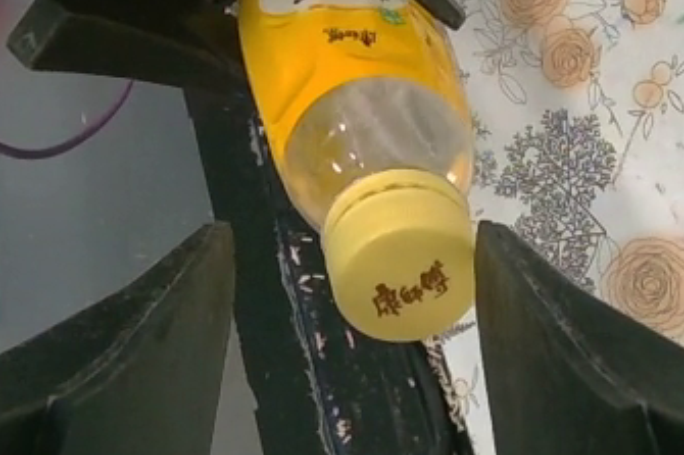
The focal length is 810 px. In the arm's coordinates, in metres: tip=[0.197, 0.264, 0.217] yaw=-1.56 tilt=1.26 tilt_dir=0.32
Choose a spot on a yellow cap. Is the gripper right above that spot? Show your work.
Yellow cap: pixel (399, 229)
Where the gripper would land: (362, 239)
Error right in the image ≈ 0.007 m
Error up in the image ≈ 0.002 m
Image right, in the arm's axes = (cos(yaw), sin(yaw)) = (cos(-1.56), sin(-1.56)) = (0.011, -1.000)
Image up, in the arm's axes = (-sin(yaw), cos(yaw)) = (1.000, 0.011)
Move = error right · image right + error up · image up = 0.007 · (0.011, -1.000) + 0.002 · (1.000, 0.011) = (0.002, -0.007) m
Goal = tip + move = (0.197, 0.264) + (0.002, -0.007) = (0.199, 0.257) m
Length of the move = √(0.002² + (-0.007)²) = 0.007 m
Lined up (within 0.02 m)? 0.007 < 0.02, so yes
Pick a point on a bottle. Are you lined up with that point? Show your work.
Bottle: pixel (358, 94)
Where the gripper would land: (362, 239)
Error right in the image ≈ -0.020 m
Error up in the image ≈ 0.037 m
Image right, in the arm's axes = (cos(yaw), sin(yaw)) = (cos(-1.56), sin(-1.56)) = (0.011, -1.000)
Image up, in the arm's axes = (-sin(yaw), cos(yaw)) = (1.000, 0.011)
Move = error right · image right + error up · image up = -0.020 · (0.011, -1.000) + 0.037 · (1.000, 0.011) = (0.037, 0.020) m
Goal = tip + move = (0.197, 0.264) + (0.037, 0.020) = (0.234, 0.284) m
Length of the move = √(0.037² + 0.020²) = 0.042 m
Lined up (within 0.02 m)? 0.042 ≥ 0.02, so no
